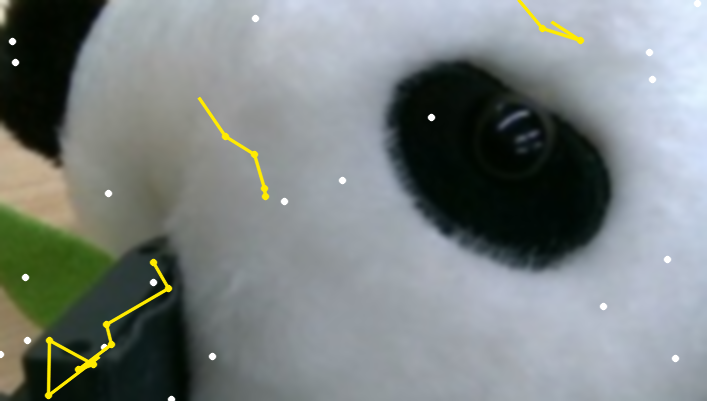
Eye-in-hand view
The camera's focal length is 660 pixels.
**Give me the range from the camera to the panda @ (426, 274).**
70 millimetres

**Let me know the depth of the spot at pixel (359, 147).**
73 millimetres

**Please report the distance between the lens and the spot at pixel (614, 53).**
70 millimetres

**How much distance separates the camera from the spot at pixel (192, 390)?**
81 millimetres

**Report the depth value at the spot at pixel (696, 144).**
69 millimetres

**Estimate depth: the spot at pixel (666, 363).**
69 millimetres

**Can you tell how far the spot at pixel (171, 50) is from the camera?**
88 millimetres

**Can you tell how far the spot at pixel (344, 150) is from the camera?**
73 millimetres

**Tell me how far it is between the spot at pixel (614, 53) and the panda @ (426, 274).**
31 millimetres

